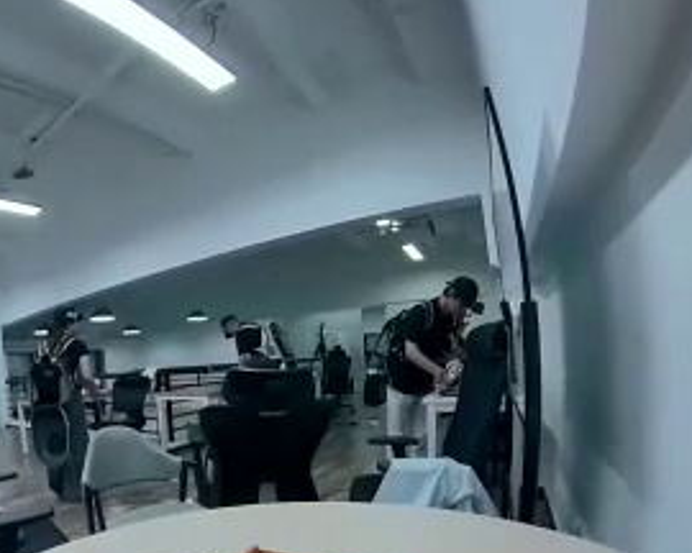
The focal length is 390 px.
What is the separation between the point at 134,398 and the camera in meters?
3.485

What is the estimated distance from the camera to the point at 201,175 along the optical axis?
12.751 ft

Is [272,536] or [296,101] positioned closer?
[272,536]

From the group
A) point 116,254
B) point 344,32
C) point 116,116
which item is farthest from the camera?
point 116,254

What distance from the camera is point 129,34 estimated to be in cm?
178.9

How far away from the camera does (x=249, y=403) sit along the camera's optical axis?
4.130 feet

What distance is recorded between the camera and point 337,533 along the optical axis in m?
0.595

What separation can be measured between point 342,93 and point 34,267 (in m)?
5.045

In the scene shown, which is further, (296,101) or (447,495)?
(296,101)

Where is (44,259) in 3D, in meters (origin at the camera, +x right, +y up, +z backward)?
(-4.376, 0.470, -4.695)

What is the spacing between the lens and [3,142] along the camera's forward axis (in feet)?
9.812

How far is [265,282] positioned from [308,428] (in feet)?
13.415

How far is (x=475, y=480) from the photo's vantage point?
4.361ft

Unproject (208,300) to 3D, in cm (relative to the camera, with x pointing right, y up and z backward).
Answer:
(-180.8, -28.7, -499.6)

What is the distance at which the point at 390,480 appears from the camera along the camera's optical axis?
1.253m

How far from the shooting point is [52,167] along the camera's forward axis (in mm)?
3585

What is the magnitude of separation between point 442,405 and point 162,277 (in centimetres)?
330.0

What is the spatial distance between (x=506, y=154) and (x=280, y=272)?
4.515 metres

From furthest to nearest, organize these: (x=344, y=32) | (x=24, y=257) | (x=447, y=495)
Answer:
(x=24, y=257) → (x=344, y=32) → (x=447, y=495)

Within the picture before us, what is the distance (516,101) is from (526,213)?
0.486m

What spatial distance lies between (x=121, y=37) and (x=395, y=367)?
299.5 centimetres

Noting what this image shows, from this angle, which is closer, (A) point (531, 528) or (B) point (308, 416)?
(A) point (531, 528)

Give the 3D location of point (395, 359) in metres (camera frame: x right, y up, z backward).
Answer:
(0.342, -0.537, -2.613)
